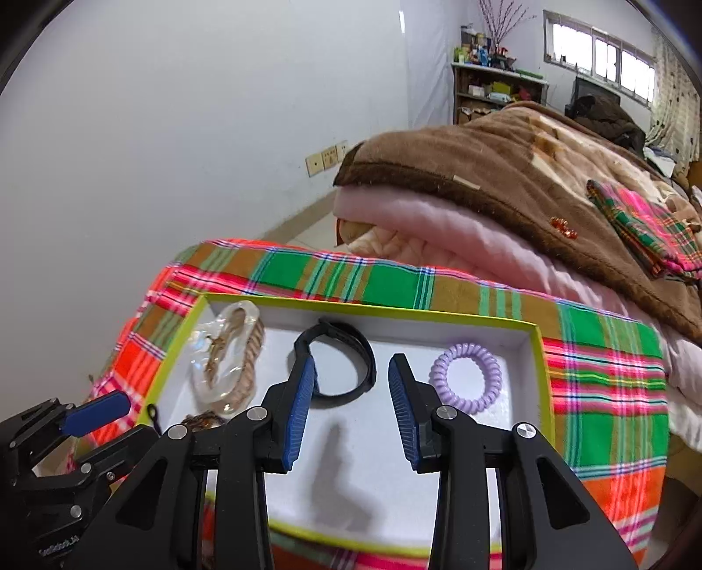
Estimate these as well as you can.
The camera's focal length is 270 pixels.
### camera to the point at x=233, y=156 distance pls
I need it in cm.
Maybe 77.1cm.

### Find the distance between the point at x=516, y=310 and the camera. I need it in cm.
Depth: 20.4cm.

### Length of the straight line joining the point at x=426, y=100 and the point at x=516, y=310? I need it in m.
About 1.773m.

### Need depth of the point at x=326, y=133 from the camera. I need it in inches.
39.8in.

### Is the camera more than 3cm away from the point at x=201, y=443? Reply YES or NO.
YES

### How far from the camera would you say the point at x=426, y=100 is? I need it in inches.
Roughly 54.2in from the viewpoint.

